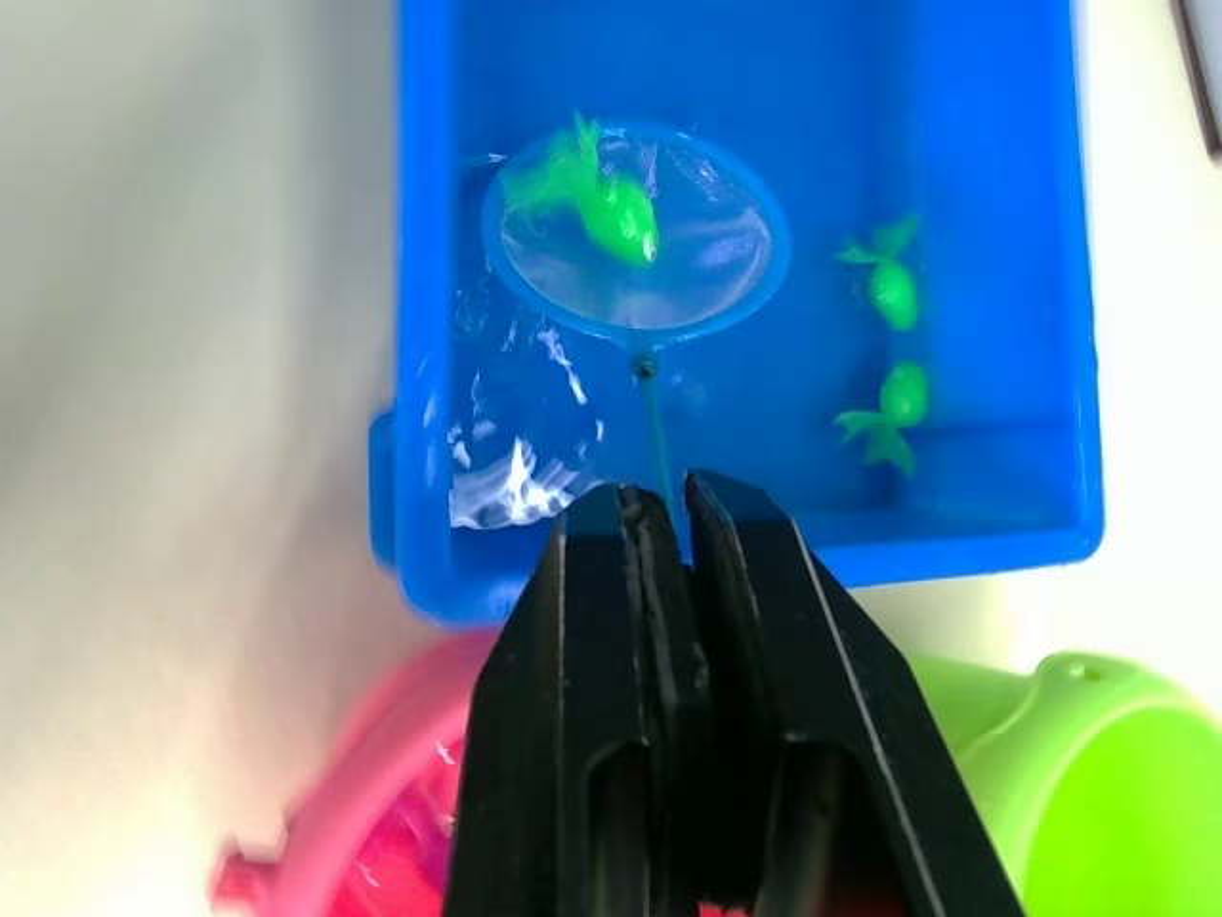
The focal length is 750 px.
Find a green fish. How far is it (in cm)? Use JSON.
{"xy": [905, 390], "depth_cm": 24.6}
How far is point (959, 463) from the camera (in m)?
0.239
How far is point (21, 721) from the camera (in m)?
0.176
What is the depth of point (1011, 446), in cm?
22.6
